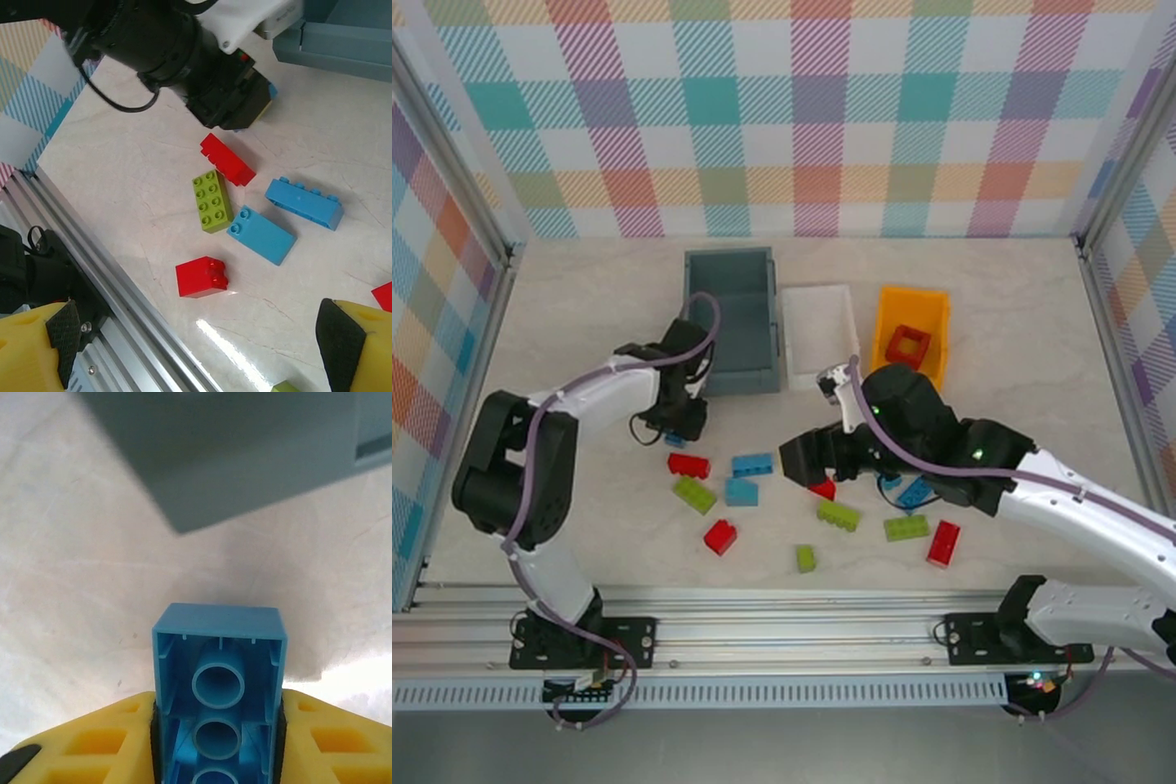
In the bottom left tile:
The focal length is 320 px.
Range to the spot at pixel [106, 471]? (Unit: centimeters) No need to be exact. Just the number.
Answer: 10
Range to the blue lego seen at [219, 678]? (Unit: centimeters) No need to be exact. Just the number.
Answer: 8
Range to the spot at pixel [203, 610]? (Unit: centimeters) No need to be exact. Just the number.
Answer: 9
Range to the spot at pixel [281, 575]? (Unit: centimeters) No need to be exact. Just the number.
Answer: 10
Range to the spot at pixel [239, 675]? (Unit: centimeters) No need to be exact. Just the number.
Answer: 7
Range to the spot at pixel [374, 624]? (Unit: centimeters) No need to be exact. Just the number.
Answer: 10
